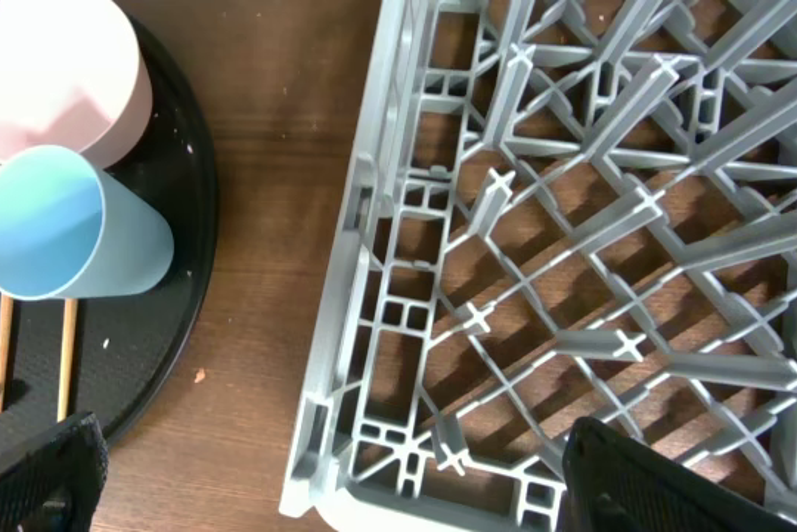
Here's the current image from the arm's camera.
<question>Report the horizontal and vertical correction that brings the gripper in line with the grey rack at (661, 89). Reply in plain English.</question>
<answer>Lining up the fingers on the grey rack means moving them 129 millimetres right and 57 millimetres up.</answer>
<question>Shift the hand to face the bowl at (47, 65): how much over and up or down? Reply in plain English.</question>
<answer>In the plane normal to the approach direction, the tool must move to align with the bowl at (47, 65) by 195 millimetres left and 60 millimetres up.</answer>
<question>Along the gripper's forward direction, how far do the fingertips have left to the grey rack? Reply in plain English.</question>
<answer>The approach-axis offset between the TCP and the grey rack is 126 millimetres.</answer>
